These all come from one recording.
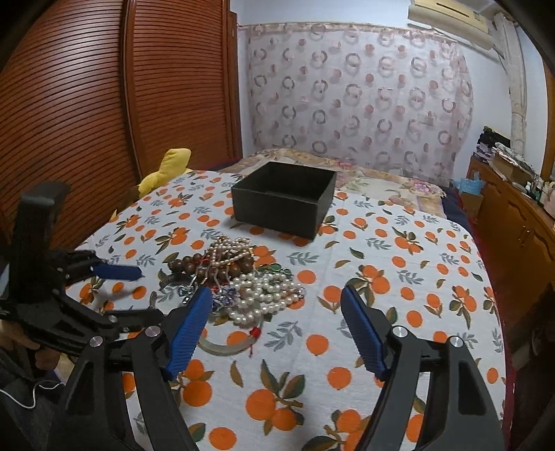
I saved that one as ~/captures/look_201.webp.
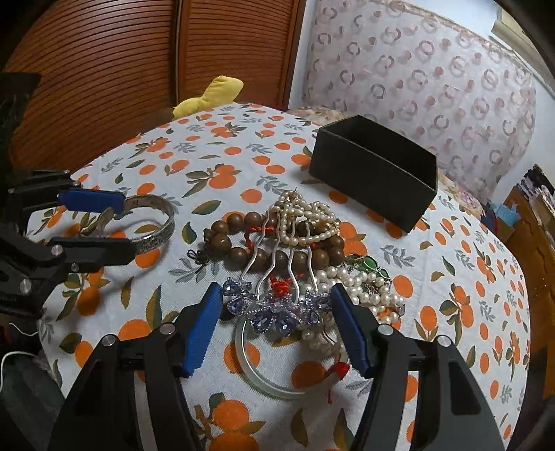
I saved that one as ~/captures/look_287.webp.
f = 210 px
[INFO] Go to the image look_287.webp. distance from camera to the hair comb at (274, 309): 10.8 cm
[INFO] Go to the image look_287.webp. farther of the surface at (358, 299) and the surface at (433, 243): the surface at (433, 243)
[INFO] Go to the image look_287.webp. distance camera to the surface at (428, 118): 132.6 cm
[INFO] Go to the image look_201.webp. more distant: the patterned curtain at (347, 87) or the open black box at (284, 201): the patterned curtain
